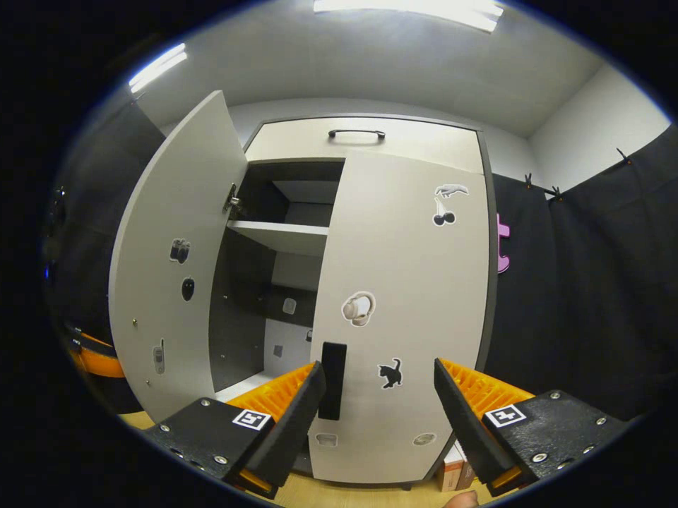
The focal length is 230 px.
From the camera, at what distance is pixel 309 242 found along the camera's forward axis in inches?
19.74

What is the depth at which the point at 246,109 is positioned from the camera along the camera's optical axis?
192.7 centimetres

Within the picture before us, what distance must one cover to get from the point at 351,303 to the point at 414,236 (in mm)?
138

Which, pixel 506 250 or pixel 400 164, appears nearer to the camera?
pixel 400 164

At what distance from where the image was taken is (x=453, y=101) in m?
1.417

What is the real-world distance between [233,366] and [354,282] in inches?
17.94

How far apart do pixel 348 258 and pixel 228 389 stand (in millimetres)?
506

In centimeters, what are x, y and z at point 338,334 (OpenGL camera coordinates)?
(-0.3, -11.9, -27.8)

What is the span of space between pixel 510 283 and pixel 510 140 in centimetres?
172.9

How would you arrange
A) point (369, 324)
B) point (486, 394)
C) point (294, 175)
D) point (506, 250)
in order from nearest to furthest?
point (486, 394) → point (369, 324) → point (294, 175) → point (506, 250)

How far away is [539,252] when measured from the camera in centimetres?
63.2

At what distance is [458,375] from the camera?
10.2 cm

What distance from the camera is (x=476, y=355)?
0.255 m

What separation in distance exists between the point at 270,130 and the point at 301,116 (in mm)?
94

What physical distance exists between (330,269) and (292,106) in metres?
2.454

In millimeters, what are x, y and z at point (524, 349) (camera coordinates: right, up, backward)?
(659, -404, -534)

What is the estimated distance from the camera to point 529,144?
49.73 inches

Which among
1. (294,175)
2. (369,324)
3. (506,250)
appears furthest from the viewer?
(506,250)

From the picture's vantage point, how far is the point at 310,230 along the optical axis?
0.427 m

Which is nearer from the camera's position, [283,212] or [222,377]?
[222,377]

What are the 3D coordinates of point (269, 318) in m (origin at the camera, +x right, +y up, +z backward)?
(-0.225, -0.226, -0.657)

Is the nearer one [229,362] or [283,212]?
[229,362]

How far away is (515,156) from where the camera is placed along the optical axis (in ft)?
4.125
